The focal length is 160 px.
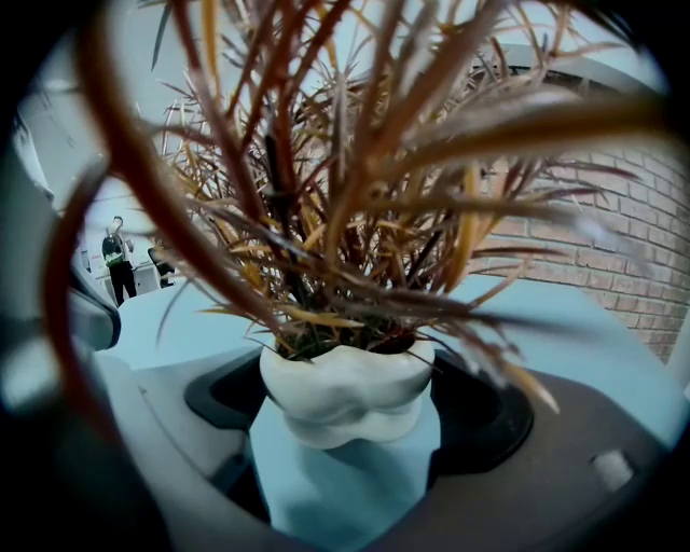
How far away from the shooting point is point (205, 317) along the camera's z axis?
23.1 cm

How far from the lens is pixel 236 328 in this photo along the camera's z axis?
208 mm

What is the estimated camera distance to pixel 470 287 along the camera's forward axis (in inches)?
11.15

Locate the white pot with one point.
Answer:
(347, 389)
